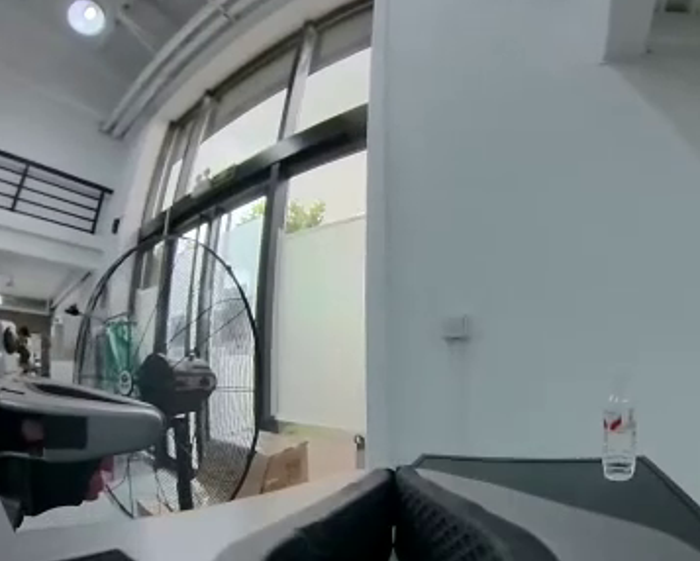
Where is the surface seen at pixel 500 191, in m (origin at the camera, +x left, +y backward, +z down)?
(-0.614, -1.118, -0.386)

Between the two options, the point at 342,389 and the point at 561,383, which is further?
the point at 342,389

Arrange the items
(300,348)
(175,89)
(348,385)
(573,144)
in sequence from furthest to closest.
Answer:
1. (175,89)
2. (300,348)
3. (348,385)
4. (573,144)

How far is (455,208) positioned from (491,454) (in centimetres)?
100.9

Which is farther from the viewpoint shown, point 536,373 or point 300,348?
point 300,348

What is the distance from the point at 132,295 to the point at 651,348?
15.362 feet

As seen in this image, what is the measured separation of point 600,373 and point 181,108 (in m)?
5.401

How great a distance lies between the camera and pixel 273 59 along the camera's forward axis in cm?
308.3

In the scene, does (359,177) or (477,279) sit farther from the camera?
(359,177)

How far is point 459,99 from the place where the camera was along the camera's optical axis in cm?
132.9

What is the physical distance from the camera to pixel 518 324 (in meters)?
0.967

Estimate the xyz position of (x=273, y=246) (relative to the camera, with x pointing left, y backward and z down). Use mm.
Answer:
(562, -2189, -255)

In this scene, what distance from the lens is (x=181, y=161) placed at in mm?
3535

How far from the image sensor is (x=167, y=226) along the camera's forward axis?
312.7 cm

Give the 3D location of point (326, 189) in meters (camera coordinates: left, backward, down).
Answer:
(0.173, -2.100, -0.648)

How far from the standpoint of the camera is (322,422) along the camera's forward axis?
5.551ft

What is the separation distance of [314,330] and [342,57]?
241.5 cm

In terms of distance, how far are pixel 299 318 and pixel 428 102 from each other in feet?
4.893

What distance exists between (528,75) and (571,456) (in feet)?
5.537

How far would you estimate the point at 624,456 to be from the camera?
0.392 metres

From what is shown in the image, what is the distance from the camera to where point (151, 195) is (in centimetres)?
383.6

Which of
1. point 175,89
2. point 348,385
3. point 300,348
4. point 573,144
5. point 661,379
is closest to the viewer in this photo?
point 661,379

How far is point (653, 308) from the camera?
2.310ft
